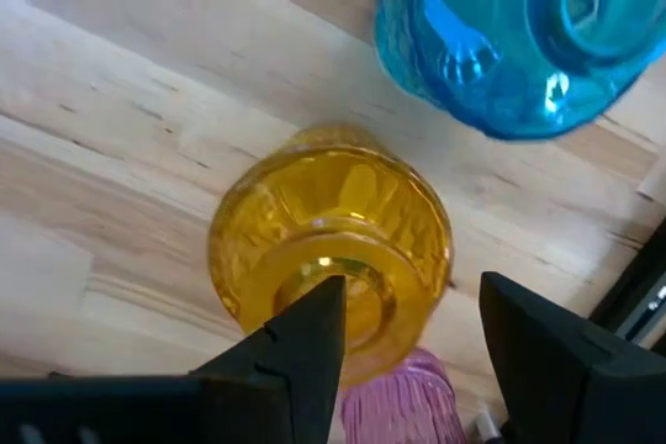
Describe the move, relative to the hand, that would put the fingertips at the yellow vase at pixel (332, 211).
The yellow vase at pixel (332, 211) is 0.9 inches to the left, 0.7 inches up and 0.5 inches forward.
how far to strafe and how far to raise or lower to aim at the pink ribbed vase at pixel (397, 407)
0.0 inches to the left and 3.9 inches down to line up with the pink ribbed vase at pixel (397, 407).
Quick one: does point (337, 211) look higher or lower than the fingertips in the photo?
In the photo, point (337, 211) appears higher than the fingertips.
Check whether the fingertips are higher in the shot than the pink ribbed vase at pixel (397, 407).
Yes.
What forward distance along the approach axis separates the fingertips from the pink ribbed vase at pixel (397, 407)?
About 2.3 inches, forward only.
